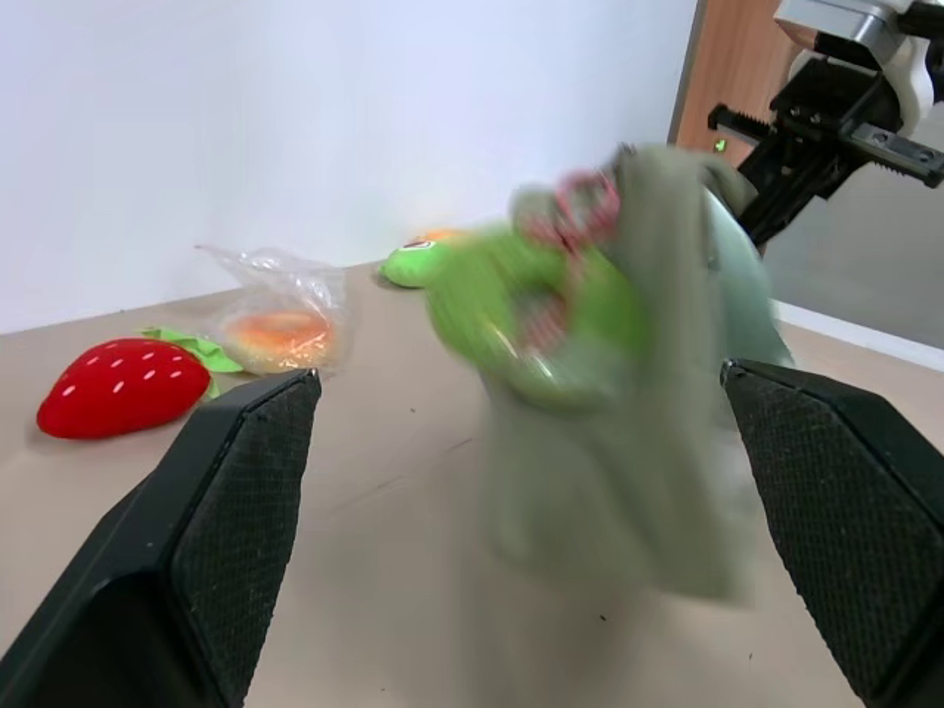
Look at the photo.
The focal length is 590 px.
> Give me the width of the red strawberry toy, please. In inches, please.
2.8 inches
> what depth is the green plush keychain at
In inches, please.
7.6 inches
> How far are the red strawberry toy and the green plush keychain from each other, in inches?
13.4 inches
